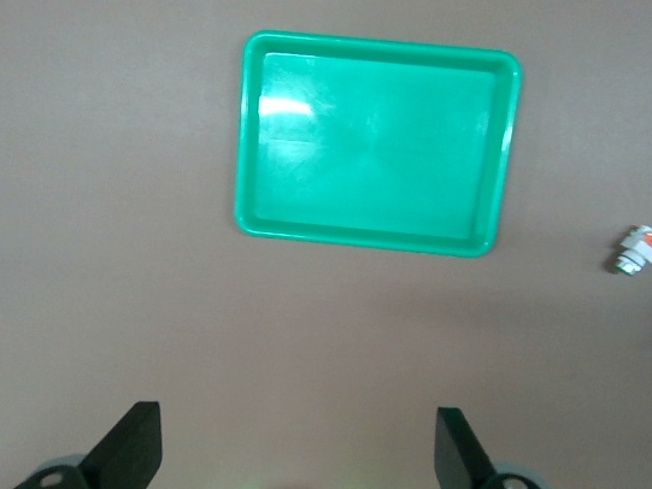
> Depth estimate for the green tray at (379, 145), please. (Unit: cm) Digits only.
60.8
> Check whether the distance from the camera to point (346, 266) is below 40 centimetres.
no
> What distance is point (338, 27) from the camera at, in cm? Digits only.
58.3
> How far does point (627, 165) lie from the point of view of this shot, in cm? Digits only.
60.1
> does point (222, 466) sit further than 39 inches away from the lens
no
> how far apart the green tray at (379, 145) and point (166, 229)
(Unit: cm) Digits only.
30.8
